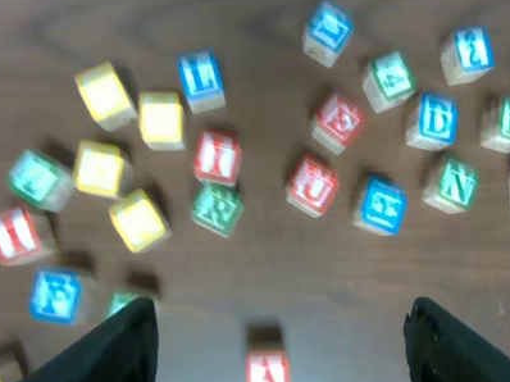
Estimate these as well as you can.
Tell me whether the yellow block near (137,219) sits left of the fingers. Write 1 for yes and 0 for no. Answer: 1
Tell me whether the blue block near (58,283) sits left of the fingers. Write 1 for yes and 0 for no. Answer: 1
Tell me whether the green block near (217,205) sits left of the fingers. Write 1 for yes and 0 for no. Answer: 1
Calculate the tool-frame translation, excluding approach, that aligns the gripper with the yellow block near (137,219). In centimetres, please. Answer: The sideways and vertical offset from the gripper's axis to the yellow block near (137,219) is 10.4 centimetres left and 9.3 centimetres down.
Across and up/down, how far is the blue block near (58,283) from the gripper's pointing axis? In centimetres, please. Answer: The in-plane displacement from the gripper axis to the blue block near (58,283) amounts to 15.7 centimetres left and 12.8 centimetres down.
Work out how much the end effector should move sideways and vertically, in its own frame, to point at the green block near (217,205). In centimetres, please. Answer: In the gripper frame, pointing the fingers straight at the green block near (217,205) calls for a shift of 4.6 centimetres left and 8.8 centimetres down.
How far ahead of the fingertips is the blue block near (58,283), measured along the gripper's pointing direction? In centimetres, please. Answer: Moving straight along its axis, the tool tip reaches the level of the blue block near (58,283) after 16.0 centimetres.
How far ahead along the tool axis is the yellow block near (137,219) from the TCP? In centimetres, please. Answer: The yellow block near (137,219) lies ahead of the gripper tips, along the gripper axis, by 19.1 centimetres.
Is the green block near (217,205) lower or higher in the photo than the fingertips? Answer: In the photo, the green block near (217,205) appears higher than the fingertips.
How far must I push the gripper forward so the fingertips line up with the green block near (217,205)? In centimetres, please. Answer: Along where the gripper points, the separation between its tips and the green block near (217,205) is 20.2 centimetres.
